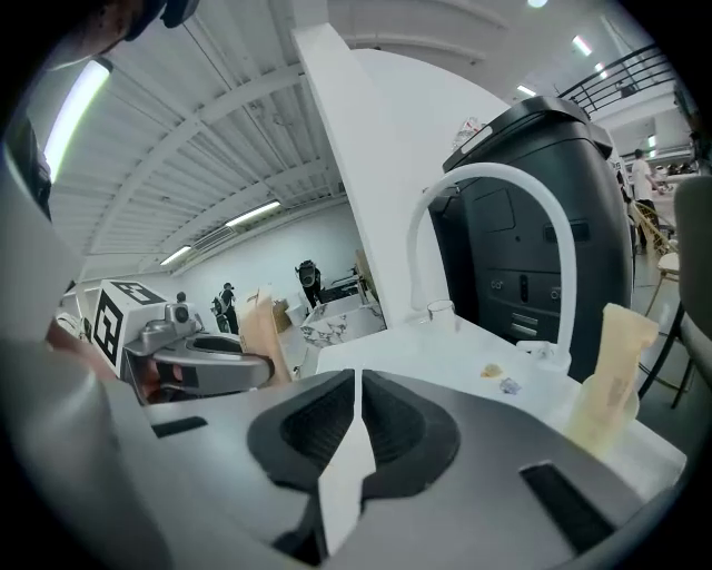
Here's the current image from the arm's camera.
the spot at pixel (278,258) depth = 12.0 feet
point-to-point distance the spot at pixel (266,216)–the spot at pixel (279,300) = 6.6 feet
d(the spot at pixel (359,257), the spot at pixel (340,385)) = 5.3 feet
3D distance between the spot at pixel (278,258) and the spot at pixel (476,371) = 13.3 feet
the spot at pixel (340,385) camera depth = 0.3 feet
camera-nearest of the spot at pixel (359,257) and the spot at pixel (279,300) = the spot at pixel (359,257)
farther from viewpoint the spot at pixel (266,216) vs the spot at pixel (476,371) = the spot at pixel (266,216)
